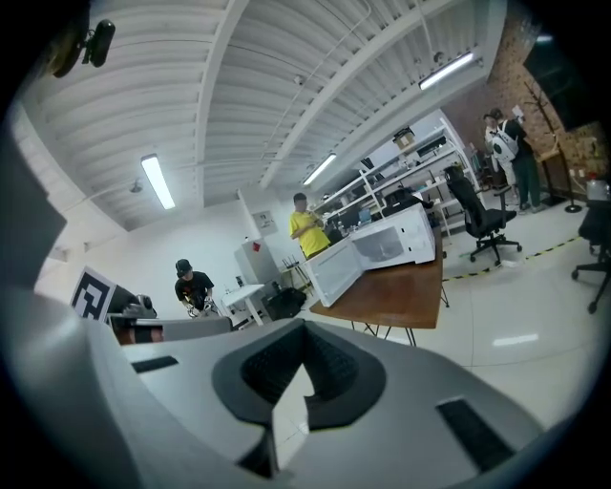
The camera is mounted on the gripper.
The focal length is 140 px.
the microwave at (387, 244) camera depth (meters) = 0.7
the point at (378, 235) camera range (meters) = 0.8
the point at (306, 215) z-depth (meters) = 2.1
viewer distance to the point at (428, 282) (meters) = 0.4
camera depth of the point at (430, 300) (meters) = 0.4
